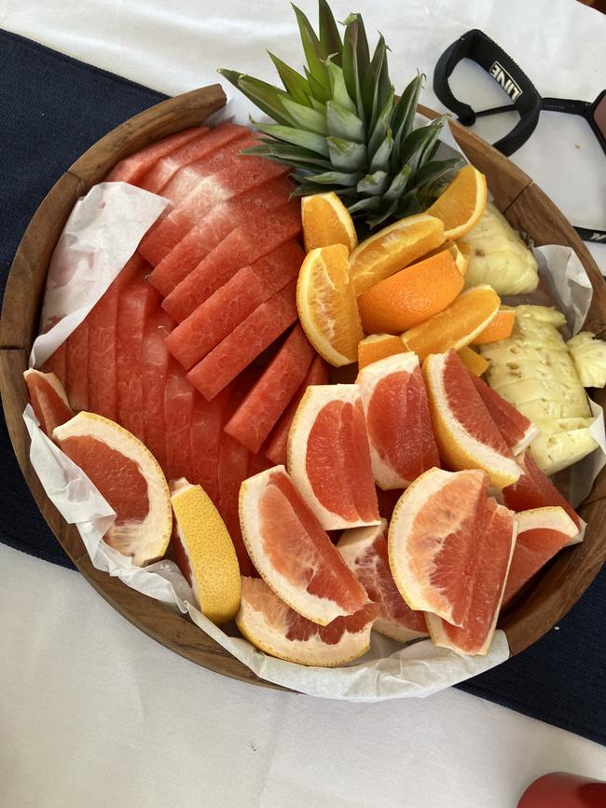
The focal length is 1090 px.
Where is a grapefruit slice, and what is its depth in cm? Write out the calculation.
Position in the image: (296, 550)
Opposite edges: (249, 479), (338, 615)
Size in pixels = √((338 - 249)² + (615 - 479)²) = 163 px
Physical size ≈ 9.8 cm
Depth = focal length · physical size / size in pixels = 1090 · 9.8 / 163 = 65.5 cm
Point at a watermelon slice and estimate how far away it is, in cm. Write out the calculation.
Position in the image: (130, 351)
Opposite edges: (129, 430), (136, 279)
Size in pixels = √((136 - 129)² + (430 - 279)²) = 151 px
Physical size ≈ 9.8 cm
Depth = focal length · physical size / size in pixels = 1090 · 9.8 / 151 = 70.7 cm
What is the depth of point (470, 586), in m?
0.665
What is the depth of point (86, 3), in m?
0.847
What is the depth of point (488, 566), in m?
0.673
